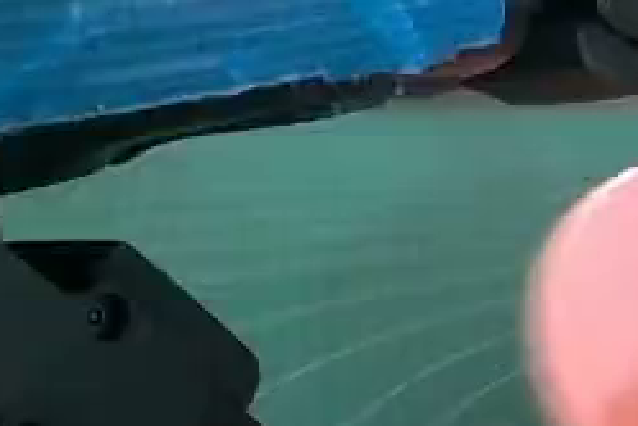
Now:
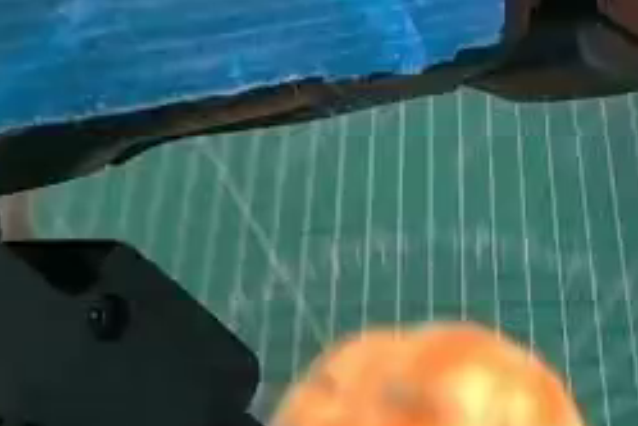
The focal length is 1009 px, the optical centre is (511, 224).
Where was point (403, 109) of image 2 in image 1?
out of view
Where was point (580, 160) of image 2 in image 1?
out of view
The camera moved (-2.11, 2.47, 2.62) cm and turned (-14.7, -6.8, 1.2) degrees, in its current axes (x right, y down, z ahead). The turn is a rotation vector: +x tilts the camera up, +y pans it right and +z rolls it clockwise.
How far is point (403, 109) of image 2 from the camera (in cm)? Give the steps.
Same point in image 1: out of view, so can't triangulate
Depth by eye ≈ 33.6 cm
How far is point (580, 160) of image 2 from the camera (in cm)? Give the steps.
Same point in image 1: out of view, so can't triangulate
Depth by eye ≈ 32.4 cm
